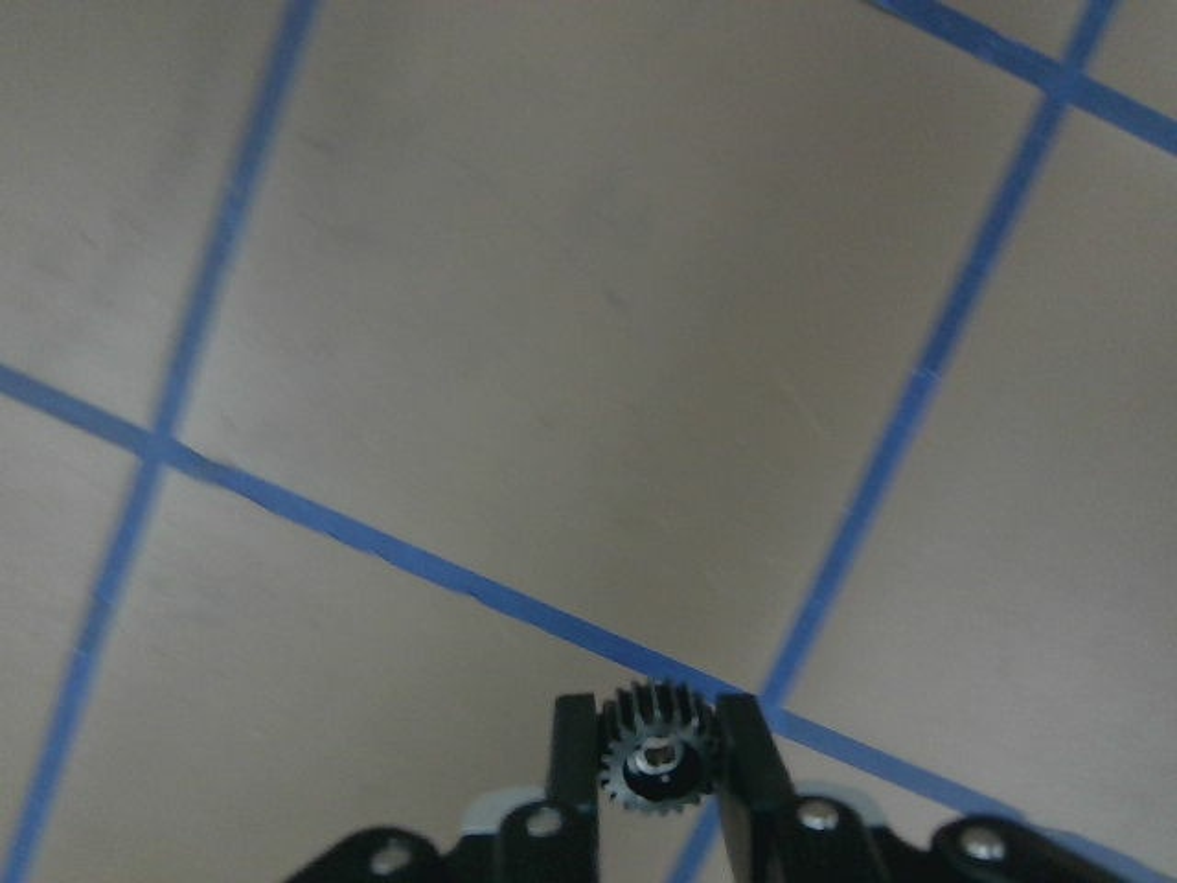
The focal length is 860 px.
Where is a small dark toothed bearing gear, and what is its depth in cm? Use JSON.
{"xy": [659, 745], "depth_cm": 14.2}
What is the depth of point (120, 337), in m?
0.302
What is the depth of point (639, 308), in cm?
29.6
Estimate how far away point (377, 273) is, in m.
0.296
